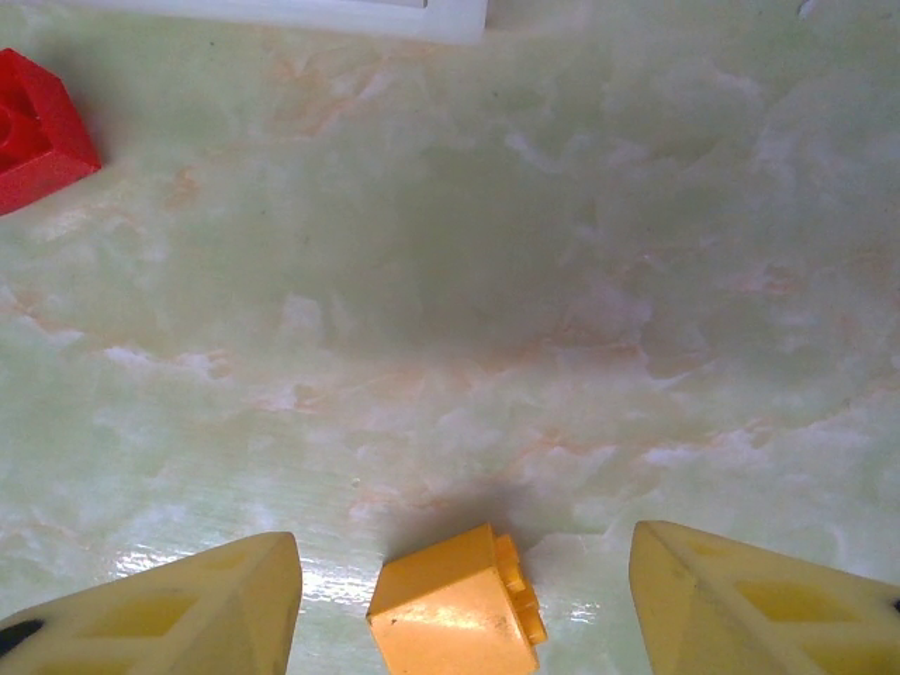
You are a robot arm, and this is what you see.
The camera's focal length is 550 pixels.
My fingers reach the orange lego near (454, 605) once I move 0.002 m to the left, 0.054 m down and 0.034 m forward.
